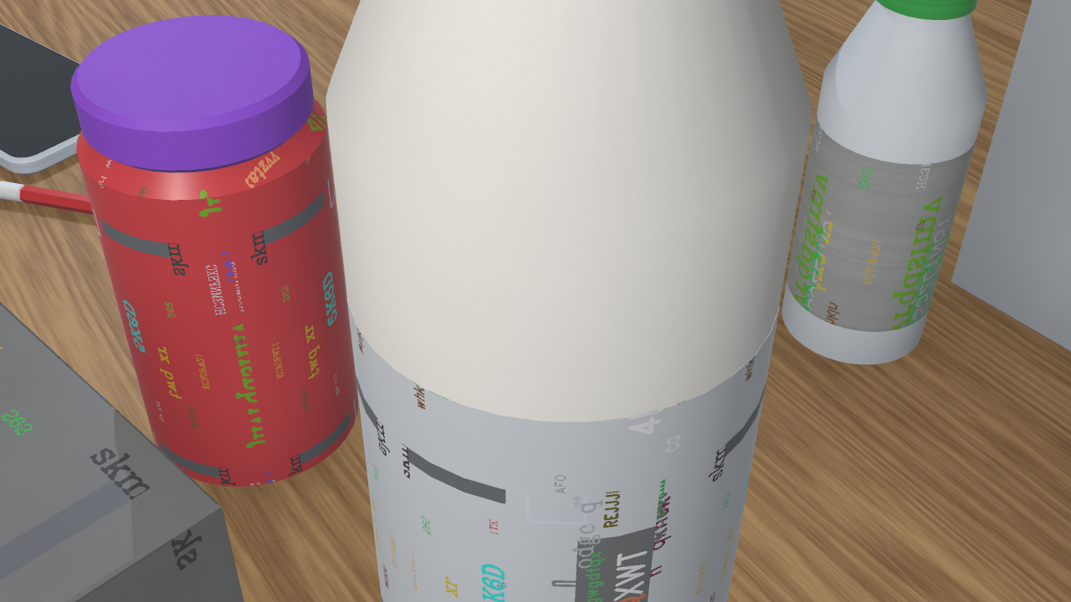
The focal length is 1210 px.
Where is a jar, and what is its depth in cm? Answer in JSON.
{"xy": [221, 242], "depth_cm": 30.9}
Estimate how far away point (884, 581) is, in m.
0.35
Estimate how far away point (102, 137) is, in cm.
29.8
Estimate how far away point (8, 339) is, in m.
0.32
